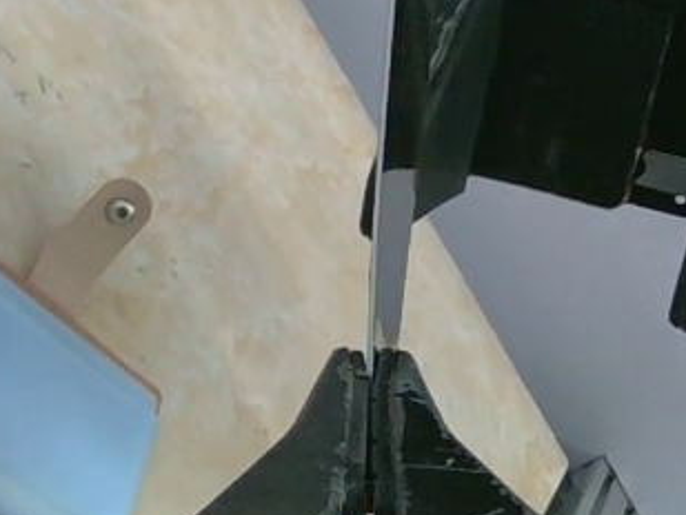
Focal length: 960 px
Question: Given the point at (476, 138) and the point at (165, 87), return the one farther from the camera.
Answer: the point at (165, 87)

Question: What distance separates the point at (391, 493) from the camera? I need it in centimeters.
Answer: about 8.9 centimetres

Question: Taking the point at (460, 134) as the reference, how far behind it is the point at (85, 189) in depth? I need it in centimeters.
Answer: about 17.1 centimetres

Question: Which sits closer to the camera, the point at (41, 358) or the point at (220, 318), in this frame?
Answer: the point at (41, 358)

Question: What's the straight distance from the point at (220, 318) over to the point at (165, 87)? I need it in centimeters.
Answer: about 13.4 centimetres

